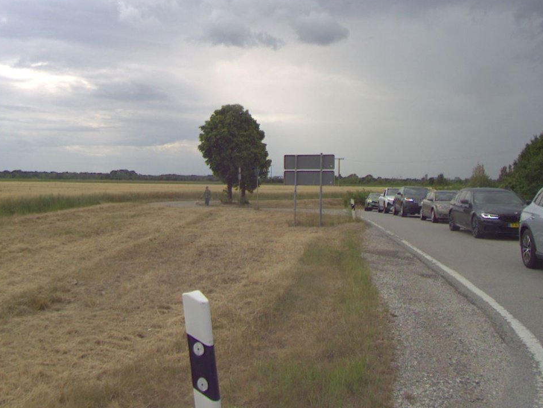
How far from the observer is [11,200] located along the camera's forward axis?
27143mm

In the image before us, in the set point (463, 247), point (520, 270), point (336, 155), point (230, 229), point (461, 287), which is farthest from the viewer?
point (336, 155)

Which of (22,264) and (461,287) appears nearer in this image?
(461,287)

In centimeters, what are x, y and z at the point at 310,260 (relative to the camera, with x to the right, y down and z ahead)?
(77, 113, 1199)

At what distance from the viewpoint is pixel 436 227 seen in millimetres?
20885

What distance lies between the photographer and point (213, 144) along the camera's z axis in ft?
153

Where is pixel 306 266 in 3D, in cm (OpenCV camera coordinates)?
(63, 115, 1116)

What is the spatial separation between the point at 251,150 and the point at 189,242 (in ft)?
106

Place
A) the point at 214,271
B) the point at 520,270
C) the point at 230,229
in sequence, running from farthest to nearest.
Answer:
the point at 230,229
the point at 520,270
the point at 214,271

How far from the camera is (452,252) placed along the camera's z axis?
541 inches

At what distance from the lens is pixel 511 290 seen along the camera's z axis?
8.83 m

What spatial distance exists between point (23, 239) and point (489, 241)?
41.3ft

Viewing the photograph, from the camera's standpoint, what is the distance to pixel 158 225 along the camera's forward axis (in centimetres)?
2099

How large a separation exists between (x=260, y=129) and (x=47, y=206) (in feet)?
92.1

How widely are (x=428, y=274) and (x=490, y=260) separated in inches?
83.0

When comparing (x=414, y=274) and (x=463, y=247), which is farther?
(x=463, y=247)

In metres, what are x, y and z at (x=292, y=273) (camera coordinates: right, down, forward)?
(0.34, 1.15, 9.93)

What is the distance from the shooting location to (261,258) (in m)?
12.3

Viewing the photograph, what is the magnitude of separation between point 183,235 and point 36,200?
16.0 metres

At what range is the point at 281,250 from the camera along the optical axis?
1412 centimetres

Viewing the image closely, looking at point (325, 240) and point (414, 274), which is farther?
point (325, 240)

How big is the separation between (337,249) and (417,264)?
2.14 meters

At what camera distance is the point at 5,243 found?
13.8 meters
